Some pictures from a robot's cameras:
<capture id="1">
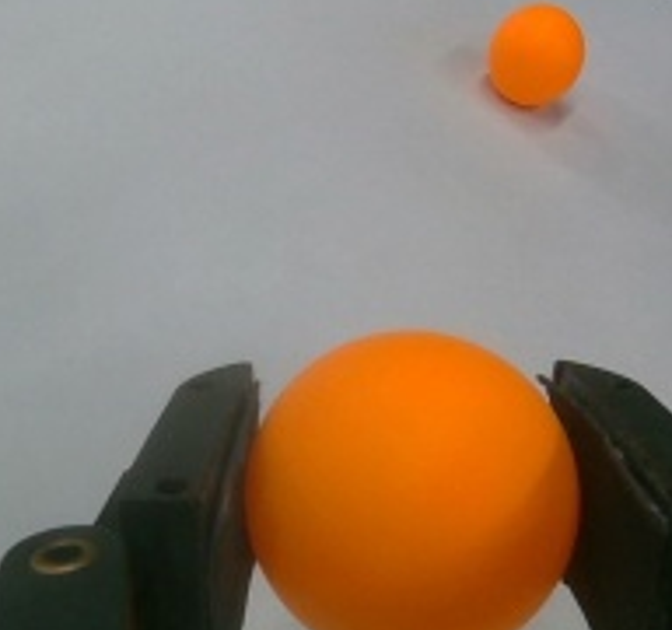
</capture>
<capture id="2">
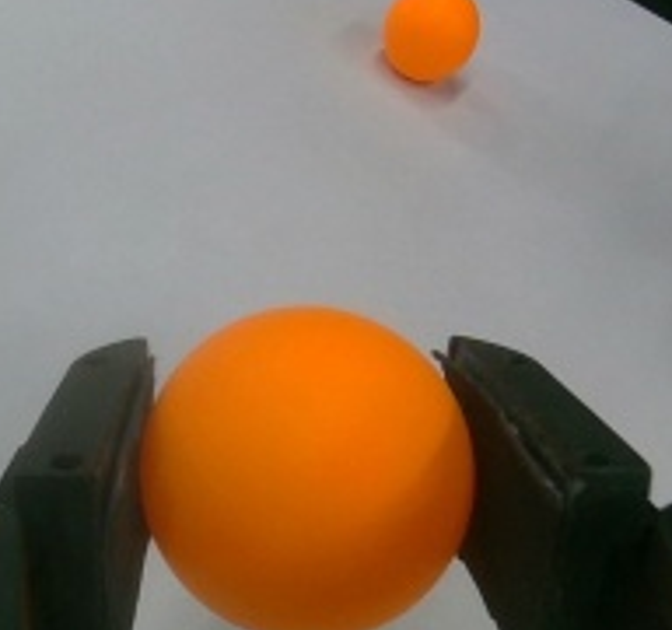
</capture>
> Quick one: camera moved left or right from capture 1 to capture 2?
right
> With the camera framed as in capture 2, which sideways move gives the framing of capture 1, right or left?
left
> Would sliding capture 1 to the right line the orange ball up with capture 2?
no
